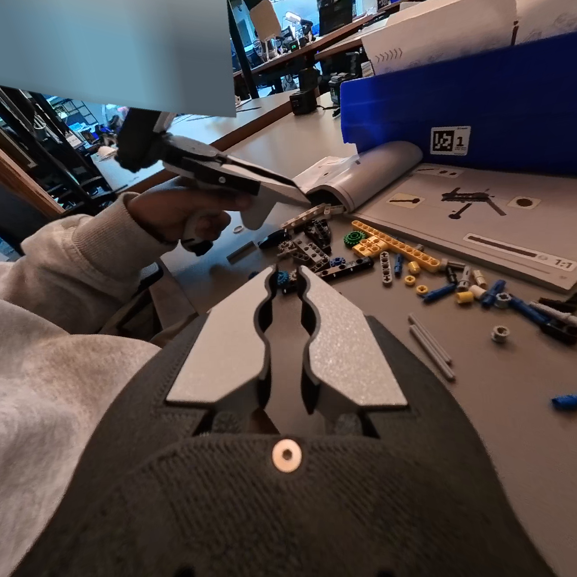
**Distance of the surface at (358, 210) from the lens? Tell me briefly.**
Seen from the camera, the surface at (358, 210) lies at a depth of 28.0cm.

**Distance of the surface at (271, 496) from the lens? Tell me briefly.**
Seen from the camera, the surface at (271, 496) lies at a depth of 4.4cm.

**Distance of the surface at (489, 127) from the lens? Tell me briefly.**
Seen from the camera, the surface at (489, 127) lies at a depth of 23.6cm.

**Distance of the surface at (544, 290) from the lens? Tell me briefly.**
Seen from the camera, the surface at (544, 290) lies at a depth of 15.8cm.

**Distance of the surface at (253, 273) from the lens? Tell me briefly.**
Seen from the camera, the surface at (253, 273) lies at a depth of 25.6cm.

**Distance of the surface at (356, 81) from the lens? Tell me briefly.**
Seen from the camera, the surface at (356, 81) lies at a depth of 29.4cm.

